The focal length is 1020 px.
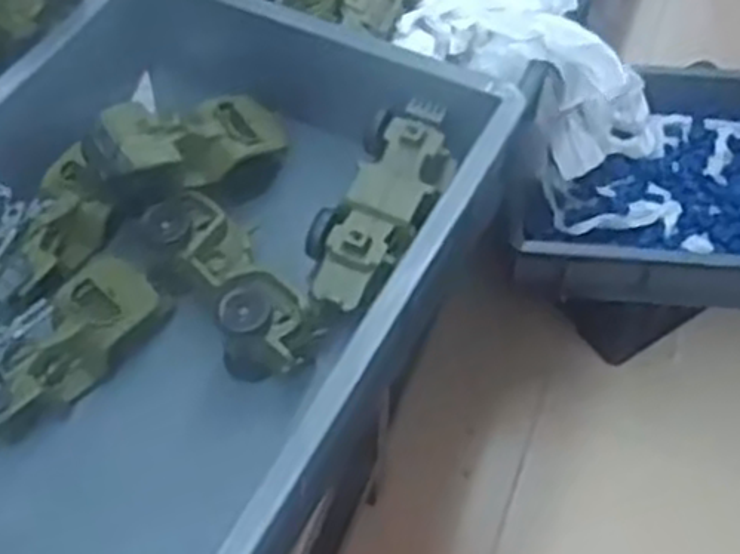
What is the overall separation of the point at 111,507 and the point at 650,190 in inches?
42.90

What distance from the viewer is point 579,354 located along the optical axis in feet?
5.569

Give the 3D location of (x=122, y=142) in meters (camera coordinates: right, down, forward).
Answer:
(-0.207, -0.112, 0.848)

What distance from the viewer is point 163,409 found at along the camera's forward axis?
2.774ft

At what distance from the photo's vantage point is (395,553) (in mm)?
1536

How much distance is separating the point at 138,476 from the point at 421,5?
1.724 ft

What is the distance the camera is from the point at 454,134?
889 millimetres

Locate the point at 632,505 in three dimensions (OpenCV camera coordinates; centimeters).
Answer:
(43.4, 37.9, 170.1)

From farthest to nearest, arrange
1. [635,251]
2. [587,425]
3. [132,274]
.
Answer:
[587,425] → [635,251] → [132,274]

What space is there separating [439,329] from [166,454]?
0.793 meters

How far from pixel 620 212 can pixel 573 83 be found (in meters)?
0.642

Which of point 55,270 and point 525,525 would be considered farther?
point 525,525

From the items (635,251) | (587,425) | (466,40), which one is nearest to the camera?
(466,40)

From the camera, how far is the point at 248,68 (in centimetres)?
101.2

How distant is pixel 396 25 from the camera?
0.984 m

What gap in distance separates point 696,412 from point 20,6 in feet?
4.148

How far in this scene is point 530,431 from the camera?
1.660 meters

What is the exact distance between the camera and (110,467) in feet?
2.704

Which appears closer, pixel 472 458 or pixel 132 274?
pixel 132 274

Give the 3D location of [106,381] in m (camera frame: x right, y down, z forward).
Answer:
(-0.219, 0.087, 0.838)

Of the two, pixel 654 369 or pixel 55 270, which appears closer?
pixel 55 270

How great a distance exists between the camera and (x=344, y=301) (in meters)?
0.841

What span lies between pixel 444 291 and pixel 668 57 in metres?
1.068
